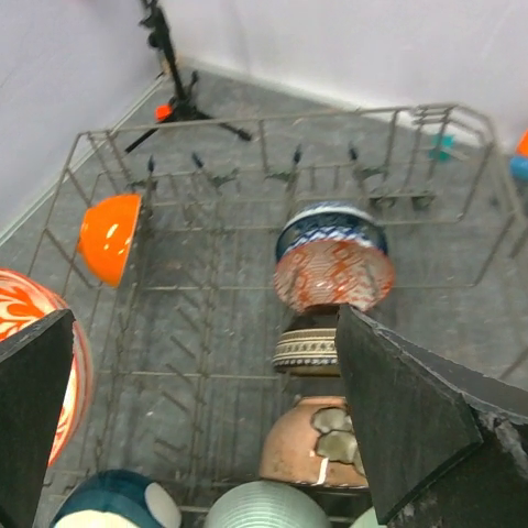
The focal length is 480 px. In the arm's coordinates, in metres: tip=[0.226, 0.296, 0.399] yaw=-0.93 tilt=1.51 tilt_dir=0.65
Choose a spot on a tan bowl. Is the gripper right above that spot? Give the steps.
Tan bowl: at (309, 457)
Where the gripper would land: (279, 483)
Offset right in the image ≈ 0.025 m
Offset up in the image ≈ 0.014 m
Image right, in the arm's axes = (cos(yaw), sin(yaw)) = (cos(-0.93), sin(-0.93)) = (0.598, -0.802)
Image up, in the arm's axes = (-sin(yaw), cos(yaw)) = (0.802, 0.598)
Move = offset right × image right + offset up × image up = 0.025 × (0.598, -0.802) + 0.014 × (0.802, 0.598) = (0.026, -0.012) m
Target = tip + move = (0.226, 0.296) + (0.026, -0.012) = (0.252, 0.284) m
Length of the move = √(0.026² + (-0.012)²) = 0.029 m
Lined up (within 0.02 m)? 0.029 ≥ 0.02, so no
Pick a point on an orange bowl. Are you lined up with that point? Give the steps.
Orange bowl: at (109, 222)
Where the gripper would land: (279, 483)
Offset right in the image ≈ -0.166 m
Offset up in the image ≈ 0.279 m
Image right, in the arm's axes = (cos(yaw), sin(yaw)) = (cos(-0.93), sin(-0.93)) = (0.598, -0.802)
Image up, in the arm's axes = (-sin(yaw), cos(yaw)) = (0.802, 0.598)
Move = offset right × image right + offset up × image up = -0.166 × (0.598, -0.802) + 0.279 × (0.802, 0.598) = (0.124, 0.300) m
Target = tip + move = (0.226, 0.296) + (0.124, 0.300) = (0.350, 0.596) m
Length of the move = √(0.124² + 0.300²) = 0.325 m
Lined up (within 0.02 m)? 0.325 ≥ 0.02, so no
